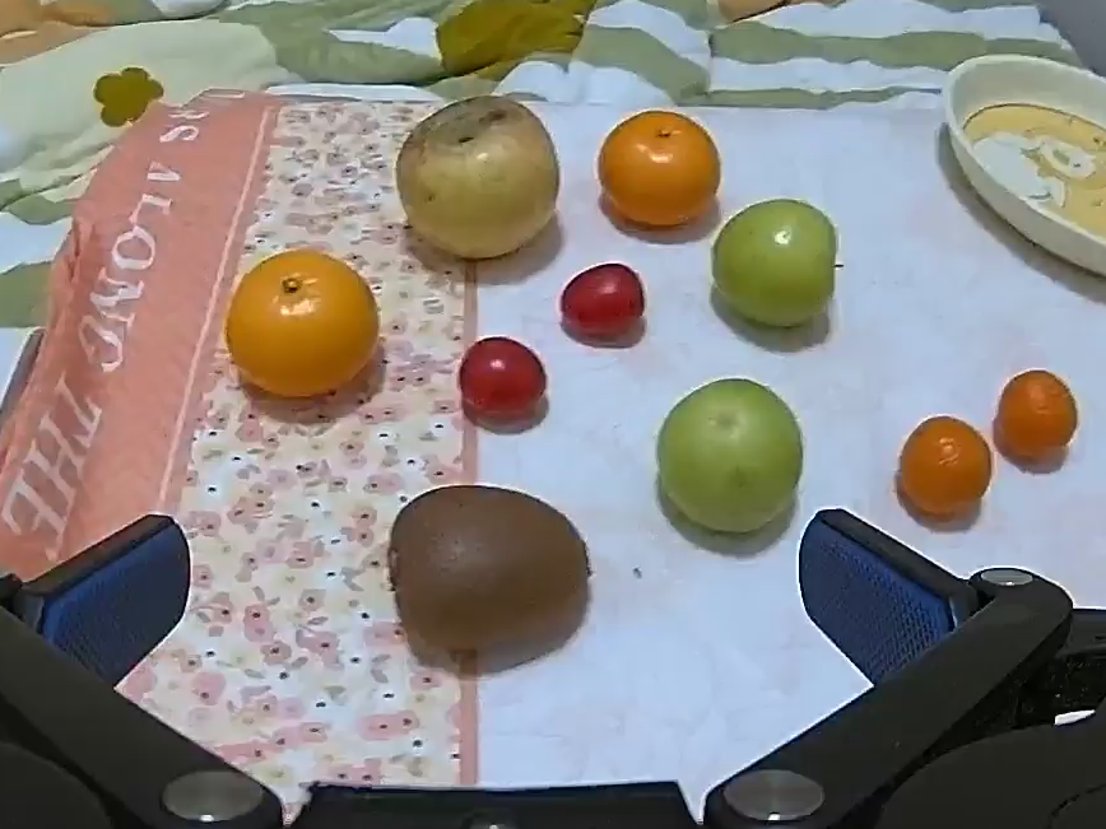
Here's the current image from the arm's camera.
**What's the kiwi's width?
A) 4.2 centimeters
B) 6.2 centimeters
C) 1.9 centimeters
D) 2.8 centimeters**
B)

